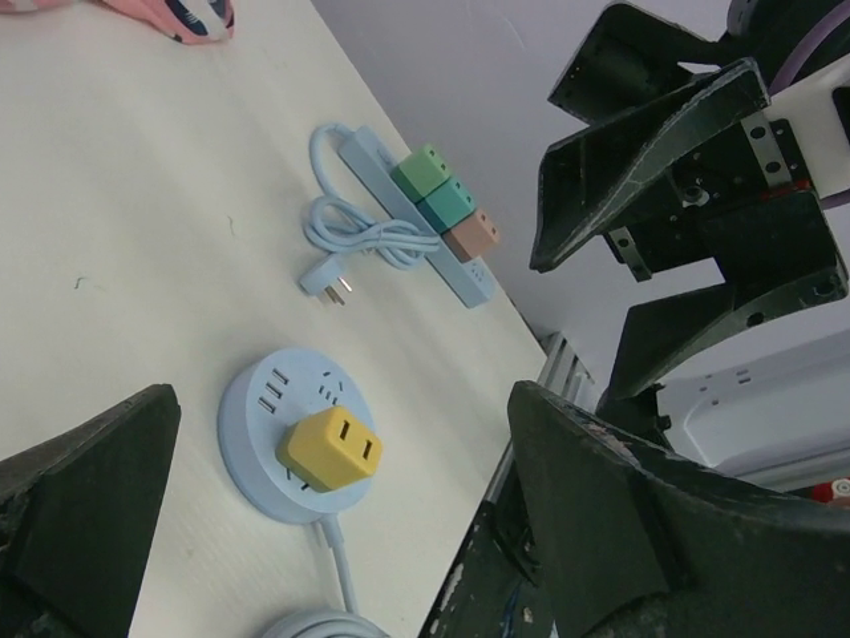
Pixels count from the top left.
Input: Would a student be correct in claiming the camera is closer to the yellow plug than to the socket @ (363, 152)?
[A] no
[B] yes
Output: [B]
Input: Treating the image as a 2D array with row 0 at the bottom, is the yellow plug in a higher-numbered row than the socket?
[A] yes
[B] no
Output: [B]
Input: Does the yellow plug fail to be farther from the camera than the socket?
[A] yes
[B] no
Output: [A]
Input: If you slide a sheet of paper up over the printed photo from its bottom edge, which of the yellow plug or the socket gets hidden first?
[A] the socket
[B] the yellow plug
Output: [B]
